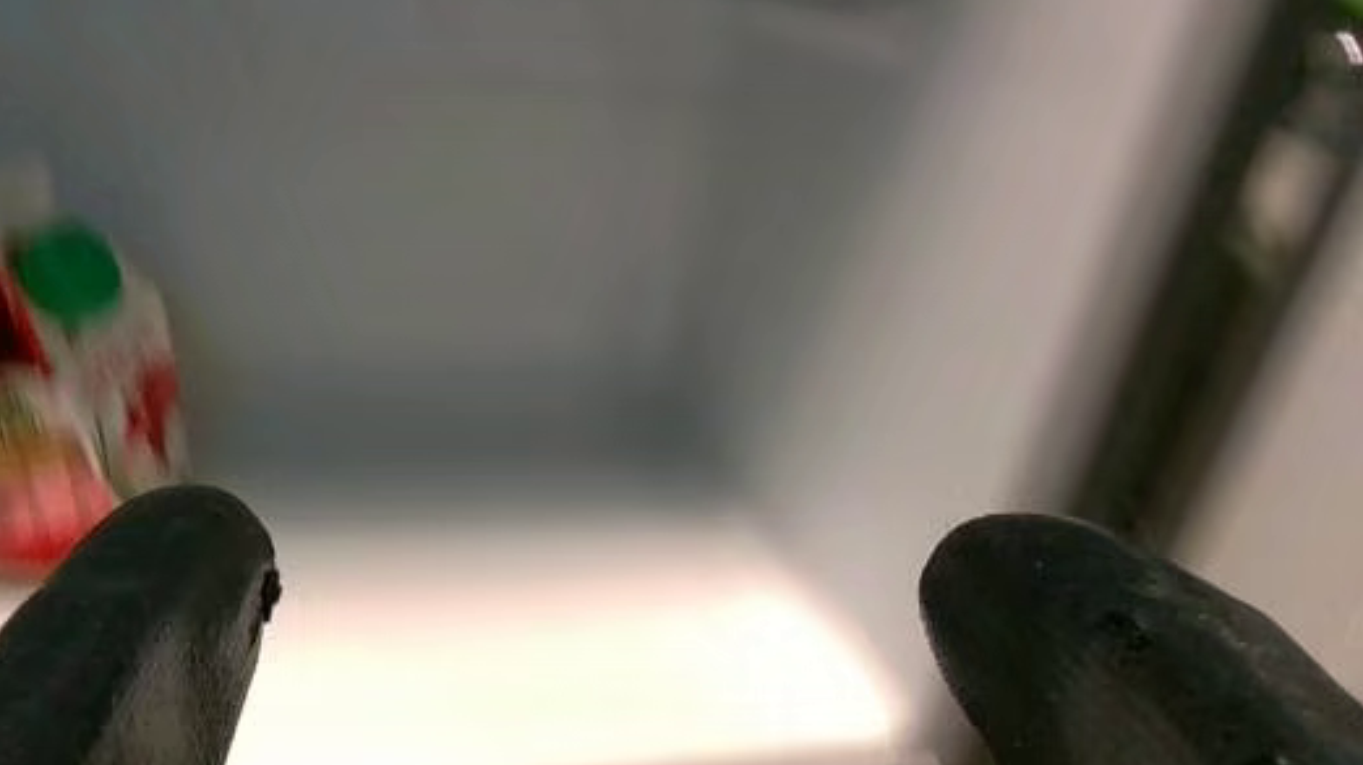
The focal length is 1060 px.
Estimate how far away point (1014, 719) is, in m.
0.087
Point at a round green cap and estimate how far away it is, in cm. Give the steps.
Location: (69, 272)
Endpoints: (43, 231), (93, 313)
Apparent size = √((93 - 43)² + (313 - 231)²) = 96 px
True size ≈ 2.6 cm
Depth = focal length × true size / apparent size = 1060 × 2.6 / 96 = 28.7 cm
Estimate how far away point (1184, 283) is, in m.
0.205
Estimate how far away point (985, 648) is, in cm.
9.1
